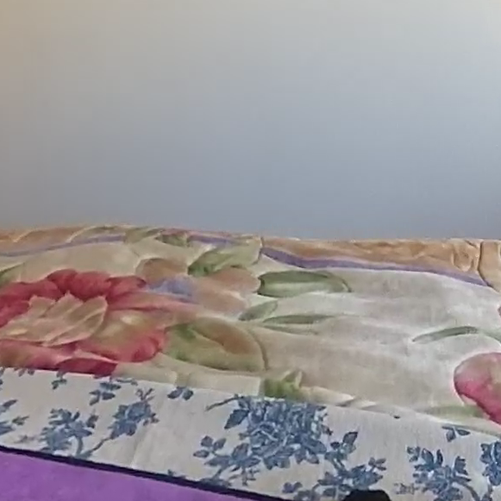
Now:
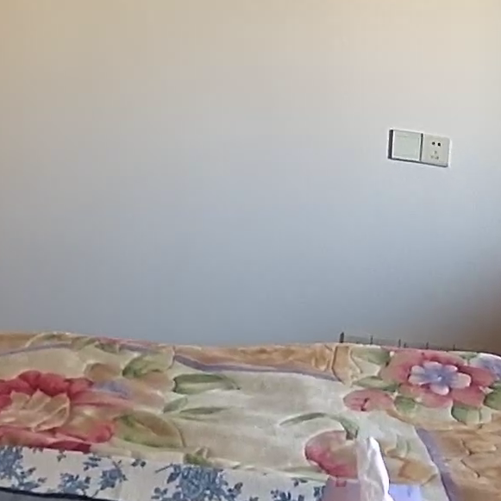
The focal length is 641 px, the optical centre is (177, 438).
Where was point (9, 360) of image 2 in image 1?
[41, 259]
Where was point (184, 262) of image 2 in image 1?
[283, 158]
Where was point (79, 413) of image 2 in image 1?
[117, 320]
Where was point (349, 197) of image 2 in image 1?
[476, 84]
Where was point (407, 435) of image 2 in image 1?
out of view
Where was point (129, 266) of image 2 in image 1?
[218, 164]
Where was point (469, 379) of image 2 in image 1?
out of view
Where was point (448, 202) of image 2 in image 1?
out of view
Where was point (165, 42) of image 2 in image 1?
out of view
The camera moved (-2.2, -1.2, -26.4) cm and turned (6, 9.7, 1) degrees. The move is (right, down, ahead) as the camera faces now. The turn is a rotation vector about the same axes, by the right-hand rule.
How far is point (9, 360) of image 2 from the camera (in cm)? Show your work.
Same point in image 1: (41, 259)
Lens distortion: too large to triangulate
Depth ≈ 95.8 cm
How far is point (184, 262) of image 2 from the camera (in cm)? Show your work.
Same point in image 1: (283, 158)
Lens distortion: too large to triangulate
Depth ≈ 161.9 cm
